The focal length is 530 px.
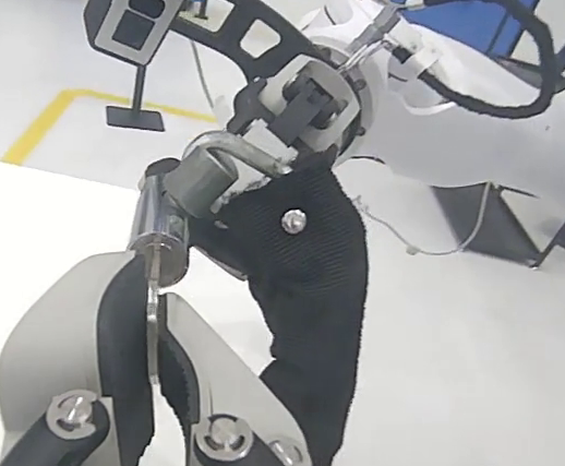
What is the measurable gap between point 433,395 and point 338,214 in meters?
1.59

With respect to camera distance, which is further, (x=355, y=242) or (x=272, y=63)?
(x=272, y=63)

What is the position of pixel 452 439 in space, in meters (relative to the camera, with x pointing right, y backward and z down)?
(0.460, -1.499, 0.561)

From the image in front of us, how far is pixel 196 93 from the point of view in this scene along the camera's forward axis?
3237 mm

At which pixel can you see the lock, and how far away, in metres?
(212, 175), 0.158 metres

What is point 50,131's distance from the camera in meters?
2.37

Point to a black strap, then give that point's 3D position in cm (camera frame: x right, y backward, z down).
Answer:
[313, 285], at (1.0, -16.9, 1.6)

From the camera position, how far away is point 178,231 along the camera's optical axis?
0.15 meters

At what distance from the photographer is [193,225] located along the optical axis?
0.566ft

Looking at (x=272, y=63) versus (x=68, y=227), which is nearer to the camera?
(x=272, y=63)

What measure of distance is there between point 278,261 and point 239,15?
0.561ft

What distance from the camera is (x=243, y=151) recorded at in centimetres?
16.0

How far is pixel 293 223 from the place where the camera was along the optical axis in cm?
16.4

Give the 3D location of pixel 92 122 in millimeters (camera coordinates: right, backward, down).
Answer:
(-936, -2552, -564)

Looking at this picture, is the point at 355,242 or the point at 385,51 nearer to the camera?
the point at 355,242

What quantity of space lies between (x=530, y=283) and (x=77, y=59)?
2.65m

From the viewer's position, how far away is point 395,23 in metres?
0.32

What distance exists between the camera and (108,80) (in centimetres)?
298.9

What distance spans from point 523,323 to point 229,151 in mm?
2107
